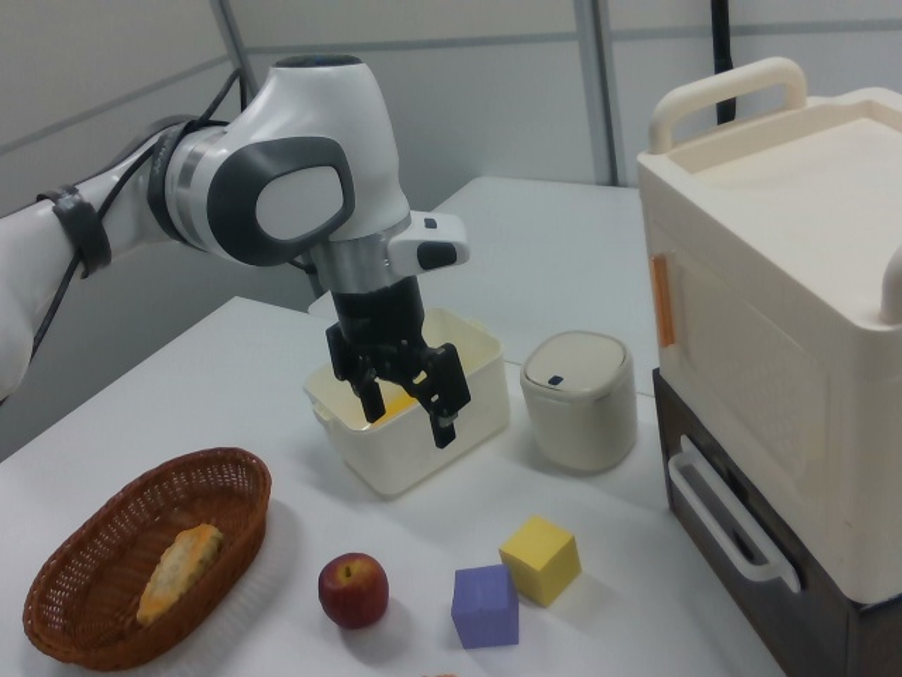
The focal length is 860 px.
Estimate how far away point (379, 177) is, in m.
0.658
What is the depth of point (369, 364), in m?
0.765
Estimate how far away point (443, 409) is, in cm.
73.9
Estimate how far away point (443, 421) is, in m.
0.757
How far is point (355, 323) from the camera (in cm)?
71.8
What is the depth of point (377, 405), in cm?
83.2
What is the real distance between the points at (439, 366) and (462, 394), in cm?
4.3
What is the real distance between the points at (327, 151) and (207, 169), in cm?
8.5
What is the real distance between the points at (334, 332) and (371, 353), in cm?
5.1
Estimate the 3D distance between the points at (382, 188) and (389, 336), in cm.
12.7
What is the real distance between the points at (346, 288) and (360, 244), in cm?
4.2
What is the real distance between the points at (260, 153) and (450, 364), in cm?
24.2
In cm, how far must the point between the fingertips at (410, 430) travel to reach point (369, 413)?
4.6
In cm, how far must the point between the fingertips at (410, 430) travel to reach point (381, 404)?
4.6
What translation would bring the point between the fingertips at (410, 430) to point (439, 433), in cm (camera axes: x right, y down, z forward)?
2.7, -0.2, -4.6
